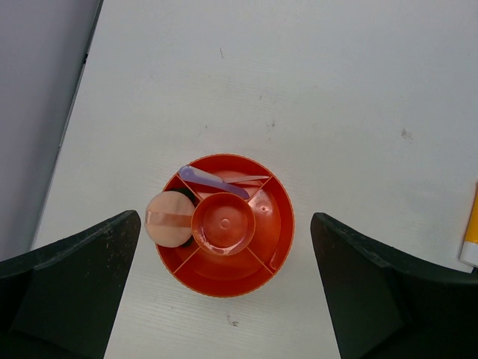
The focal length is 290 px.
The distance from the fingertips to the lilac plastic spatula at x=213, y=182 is 17.0 centimetres.
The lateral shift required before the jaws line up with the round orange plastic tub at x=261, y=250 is 3.3 centimetres right.
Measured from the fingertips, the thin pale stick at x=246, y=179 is 17.4 centimetres away.
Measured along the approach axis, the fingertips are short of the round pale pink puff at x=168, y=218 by 7.8 centimetres.
